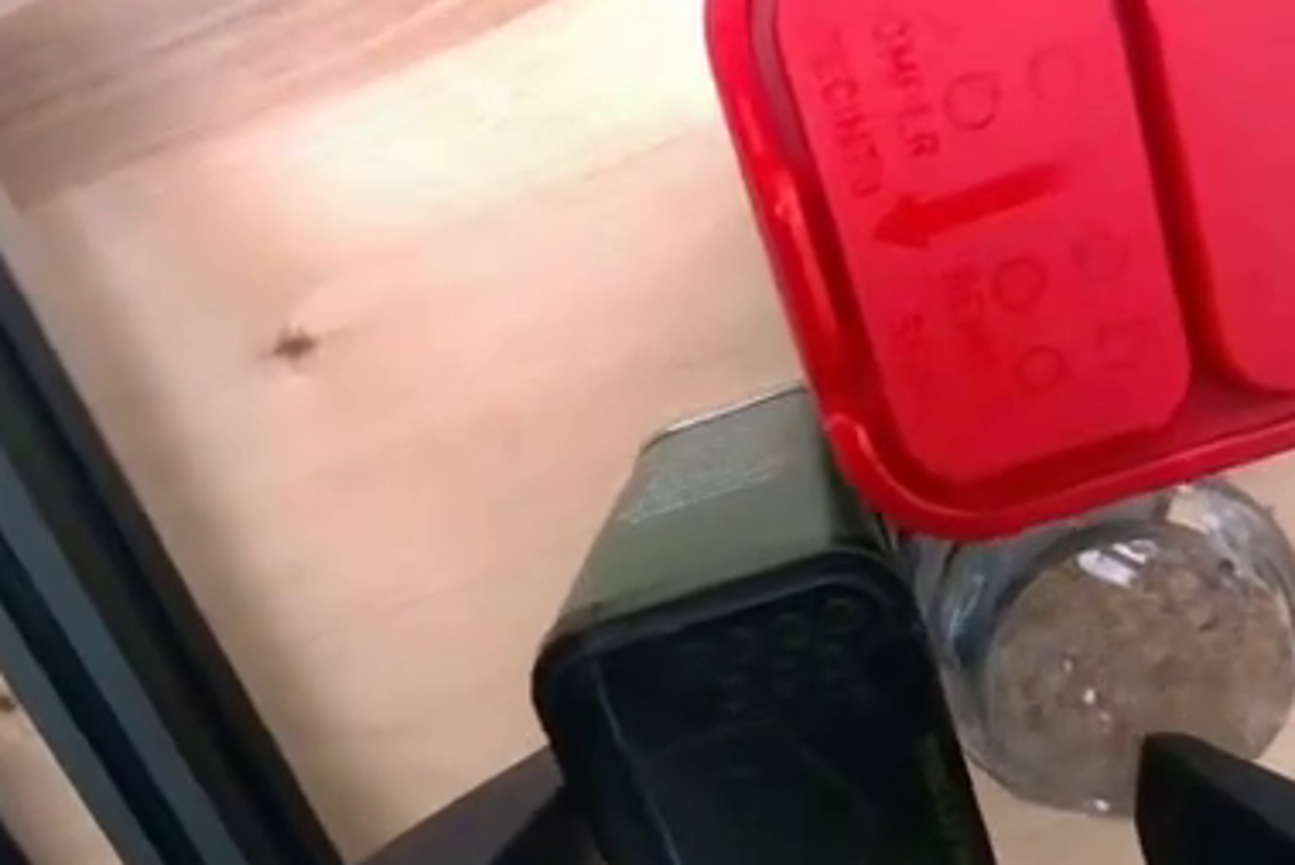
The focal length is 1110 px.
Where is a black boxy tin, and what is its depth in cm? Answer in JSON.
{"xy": [736, 678], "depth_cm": 9.0}
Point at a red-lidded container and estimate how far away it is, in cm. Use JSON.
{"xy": [1194, 210], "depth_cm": 7.4}
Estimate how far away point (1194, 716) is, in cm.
11.5
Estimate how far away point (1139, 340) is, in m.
0.077
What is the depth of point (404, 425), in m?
0.166
